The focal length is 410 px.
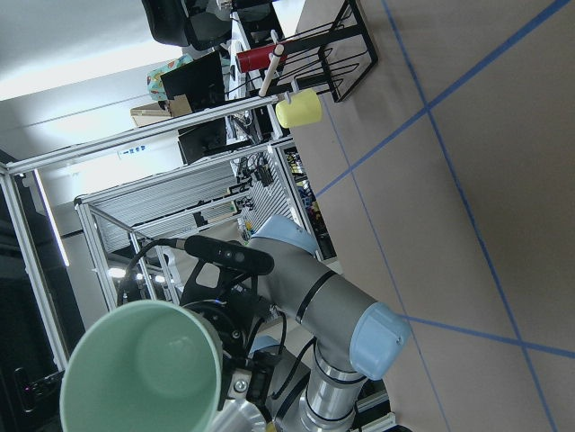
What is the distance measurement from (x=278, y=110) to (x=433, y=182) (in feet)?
1.201

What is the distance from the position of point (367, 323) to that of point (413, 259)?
471 millimetres

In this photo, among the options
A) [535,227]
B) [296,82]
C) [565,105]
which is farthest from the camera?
[296,82]

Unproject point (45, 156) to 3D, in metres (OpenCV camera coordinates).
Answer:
(-0.753, -0.181, 1.285)

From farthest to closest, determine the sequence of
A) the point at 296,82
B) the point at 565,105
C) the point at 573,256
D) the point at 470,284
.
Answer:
the point at 296,82
the point at 470,284
the point at 573,256
the point at 565,105

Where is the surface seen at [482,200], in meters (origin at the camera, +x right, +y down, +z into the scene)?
(0.292, -0.021, 0.620)

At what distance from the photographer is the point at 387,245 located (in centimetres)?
100.5

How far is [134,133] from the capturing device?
53.39 inches

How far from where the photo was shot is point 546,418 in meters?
0.644

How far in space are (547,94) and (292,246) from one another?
1.114ft

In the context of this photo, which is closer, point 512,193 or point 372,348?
point 372,348

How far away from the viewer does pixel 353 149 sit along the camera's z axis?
1.007 metres

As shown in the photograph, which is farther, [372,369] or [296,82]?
[296,82]

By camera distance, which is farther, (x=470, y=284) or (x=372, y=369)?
(x=470, y=284)

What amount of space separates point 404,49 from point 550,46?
0.274 m

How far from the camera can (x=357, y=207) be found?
1.110 meters

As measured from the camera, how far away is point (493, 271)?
651 mm

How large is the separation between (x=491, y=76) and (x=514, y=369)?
18.65 inches

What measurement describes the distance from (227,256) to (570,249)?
40.8 cm

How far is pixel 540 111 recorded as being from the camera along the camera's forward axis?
18.59 inches

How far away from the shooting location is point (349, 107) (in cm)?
94.4

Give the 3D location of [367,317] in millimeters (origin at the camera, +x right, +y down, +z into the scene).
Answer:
(90, 115, 467)

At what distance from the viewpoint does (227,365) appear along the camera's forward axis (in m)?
0.320
